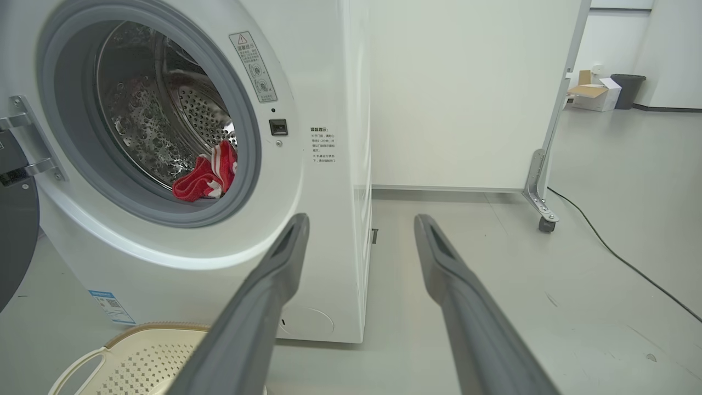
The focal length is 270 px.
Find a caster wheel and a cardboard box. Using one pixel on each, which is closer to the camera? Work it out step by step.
Caster wheel: at (547, 226), depth ≈ 83.4 cm
Cardboard box: at (595, 97), depth ≈ 220.7 cm
Compare the depths: 83.4 < 220.7
Closer: caster wheel
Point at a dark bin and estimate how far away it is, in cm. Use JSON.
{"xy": [629, 81], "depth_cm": 212.8}
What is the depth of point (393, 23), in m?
0.736
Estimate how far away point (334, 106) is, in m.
0.305
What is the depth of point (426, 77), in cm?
79.6
